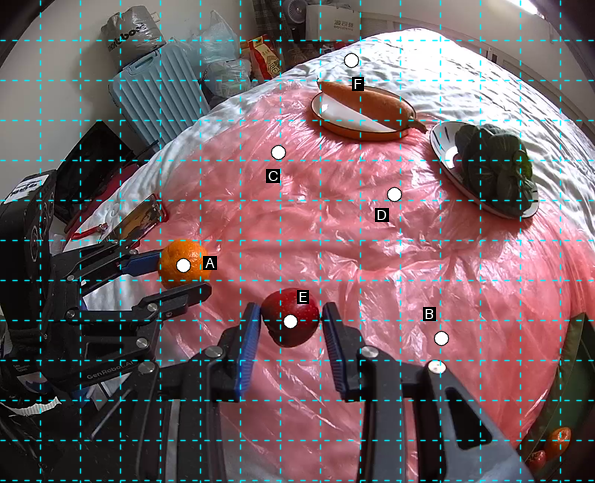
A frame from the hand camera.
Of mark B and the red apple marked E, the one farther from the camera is mark B.
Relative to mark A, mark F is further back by 276 millimeters.
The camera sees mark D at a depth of 221 millimeters.
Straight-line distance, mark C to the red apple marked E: 236 millimeters.
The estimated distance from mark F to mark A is 617 millimeters.
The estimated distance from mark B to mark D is 152 millimeters.
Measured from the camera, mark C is 280 millimeters away.
